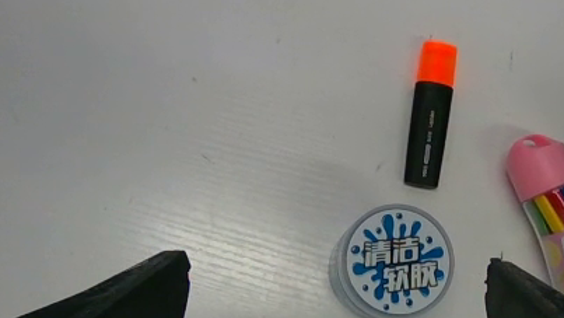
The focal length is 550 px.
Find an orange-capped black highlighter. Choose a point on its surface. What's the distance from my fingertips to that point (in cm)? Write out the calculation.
Where the fingertips would meet: at (332, 268), depth ≈ 14.9 cm
Orange-capped black highlighter: at (431, 104), depth ≈ 38.0 cm
Ahead = object depth - fingertip depth = 38.0 - 14.9 = 23.1 cm
Right of the fingertips ≈ 5.9 cm
Down from the fingertips ≈ -8.7 cm
Straight-line distance = sqrt(ahead^2 + right^2 + down^2) = sqrt(23.1^2 + 5.9^2 + (-8.7)^2) = 25.4 cm
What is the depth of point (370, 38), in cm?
40.0
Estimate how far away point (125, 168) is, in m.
0.359
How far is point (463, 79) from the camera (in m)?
0.404
